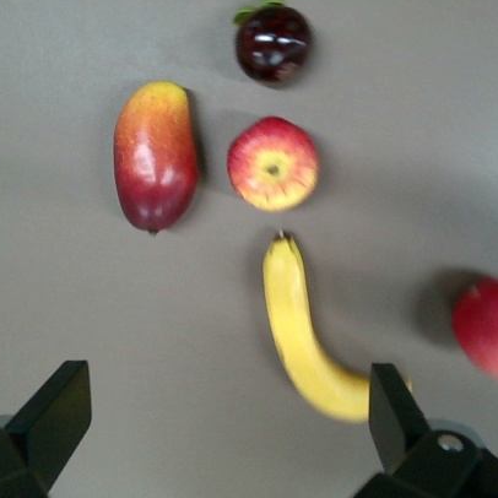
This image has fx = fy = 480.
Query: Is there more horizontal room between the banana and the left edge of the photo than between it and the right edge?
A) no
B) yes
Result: B
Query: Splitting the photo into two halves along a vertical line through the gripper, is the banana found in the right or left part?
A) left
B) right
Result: B
